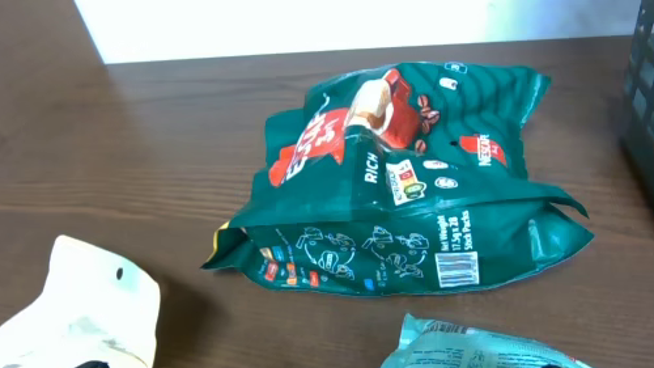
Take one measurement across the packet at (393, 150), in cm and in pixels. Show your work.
True size: about 16.3 cm
Opposite edges: (390, 66), (399, 293)
Apparent size = sqrt((399 - 390)^2 + (293 - 66)^2) = 227 px
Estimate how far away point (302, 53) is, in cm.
60.3
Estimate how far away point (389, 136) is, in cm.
28.5
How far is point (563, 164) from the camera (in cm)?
35.2
